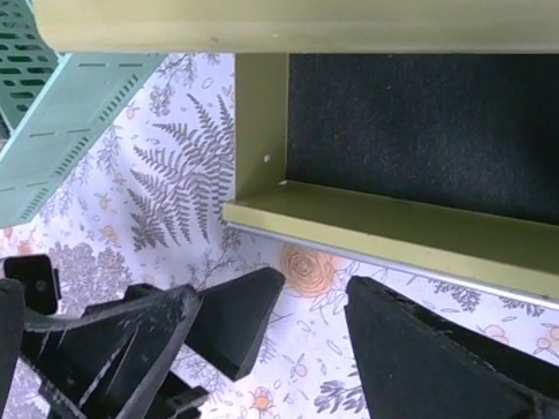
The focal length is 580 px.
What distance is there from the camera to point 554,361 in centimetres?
32.8

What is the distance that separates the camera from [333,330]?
1.299 feet

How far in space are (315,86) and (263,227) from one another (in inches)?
3.57

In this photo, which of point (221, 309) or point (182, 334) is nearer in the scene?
point (182, 334)

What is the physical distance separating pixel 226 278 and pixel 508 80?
0.761ft

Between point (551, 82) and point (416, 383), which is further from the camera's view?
point (551, 82)

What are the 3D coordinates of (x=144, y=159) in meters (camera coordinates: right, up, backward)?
(-0.109, 0.040, -0.459)

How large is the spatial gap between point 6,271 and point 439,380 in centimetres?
32.6

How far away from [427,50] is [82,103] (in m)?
0.318

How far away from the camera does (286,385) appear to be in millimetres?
426

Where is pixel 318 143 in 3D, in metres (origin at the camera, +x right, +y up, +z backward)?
(0.022, 0.040, -0.358)

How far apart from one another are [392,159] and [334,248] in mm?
64

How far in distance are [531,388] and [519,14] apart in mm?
95

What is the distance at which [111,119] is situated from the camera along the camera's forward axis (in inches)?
18.35

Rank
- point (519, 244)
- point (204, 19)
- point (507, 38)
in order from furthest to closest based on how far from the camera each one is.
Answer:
1. point (519, 244)
2. point (204, 19)
3. point (507, 38)

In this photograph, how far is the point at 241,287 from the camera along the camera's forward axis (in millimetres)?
357

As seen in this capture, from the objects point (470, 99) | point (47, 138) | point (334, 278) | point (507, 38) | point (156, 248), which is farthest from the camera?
point (156, 248)

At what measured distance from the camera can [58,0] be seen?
0.215 metres

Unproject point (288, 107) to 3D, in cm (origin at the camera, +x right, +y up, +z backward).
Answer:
(0.4, 6.3, -36.2)

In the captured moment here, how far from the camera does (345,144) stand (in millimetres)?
349

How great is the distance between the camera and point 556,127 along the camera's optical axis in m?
0.294

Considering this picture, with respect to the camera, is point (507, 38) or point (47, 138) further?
point (47, 138)

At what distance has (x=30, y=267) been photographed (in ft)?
1.180
